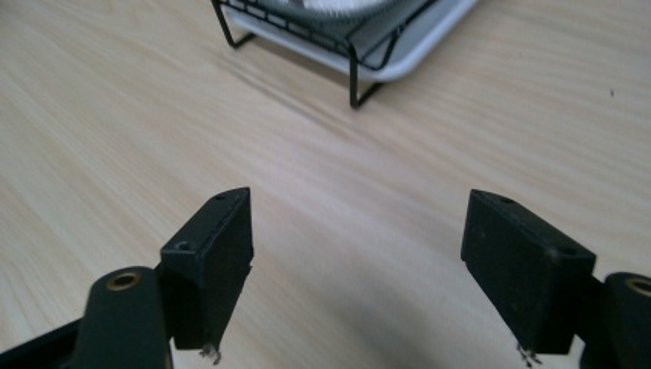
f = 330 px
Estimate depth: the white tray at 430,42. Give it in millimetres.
about 190 millimetres
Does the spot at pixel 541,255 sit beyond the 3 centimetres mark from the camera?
yes
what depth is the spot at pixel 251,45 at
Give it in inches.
about 9.3 inches
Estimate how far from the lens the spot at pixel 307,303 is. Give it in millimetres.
about 140 millimetres
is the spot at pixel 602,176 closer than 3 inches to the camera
no
